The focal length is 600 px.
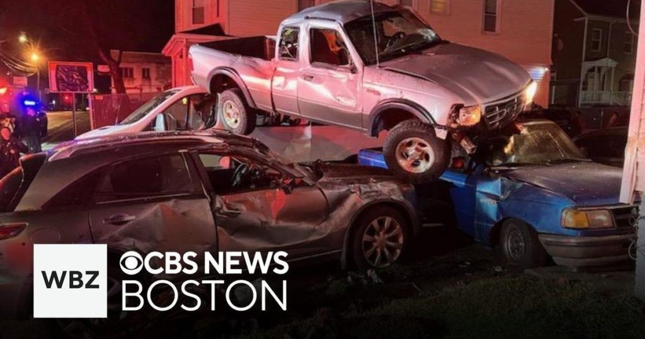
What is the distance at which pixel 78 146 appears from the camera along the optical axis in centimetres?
515

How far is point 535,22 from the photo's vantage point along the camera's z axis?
2053cm

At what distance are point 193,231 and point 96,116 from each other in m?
10.9

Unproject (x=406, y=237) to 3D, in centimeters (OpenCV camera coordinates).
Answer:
(86, 69, 617)

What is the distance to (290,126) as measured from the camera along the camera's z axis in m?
9.73

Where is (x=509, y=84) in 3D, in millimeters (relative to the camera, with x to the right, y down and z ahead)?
(2006, -917, 6469)

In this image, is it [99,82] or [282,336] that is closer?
[282,336]

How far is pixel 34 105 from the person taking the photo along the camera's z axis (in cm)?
1383

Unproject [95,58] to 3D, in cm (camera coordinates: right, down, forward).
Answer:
(-1270, -622, 3369)

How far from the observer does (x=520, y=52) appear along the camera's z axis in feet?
67.2

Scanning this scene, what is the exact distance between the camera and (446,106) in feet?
20.2

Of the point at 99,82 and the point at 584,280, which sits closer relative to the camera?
the point at 584,280

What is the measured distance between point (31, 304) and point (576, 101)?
120 ft

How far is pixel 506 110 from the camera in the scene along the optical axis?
638cm

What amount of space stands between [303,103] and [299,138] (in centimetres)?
242

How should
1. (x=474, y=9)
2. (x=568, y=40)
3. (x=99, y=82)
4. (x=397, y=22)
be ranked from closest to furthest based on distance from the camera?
(x=397, y=22) < (x=474, y=9) < (x=568, y=40) < (x=99, y=82)

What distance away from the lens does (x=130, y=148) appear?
5082 mm

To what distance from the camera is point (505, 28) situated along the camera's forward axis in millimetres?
19922

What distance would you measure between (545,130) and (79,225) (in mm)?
5402

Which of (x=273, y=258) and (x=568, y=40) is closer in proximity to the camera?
(x=273, y=258)

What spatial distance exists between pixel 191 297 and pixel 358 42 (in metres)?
3.61

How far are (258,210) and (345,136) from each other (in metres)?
5.35

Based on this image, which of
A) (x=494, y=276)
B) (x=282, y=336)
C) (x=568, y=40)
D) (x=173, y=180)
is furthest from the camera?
(x=568, y=40)
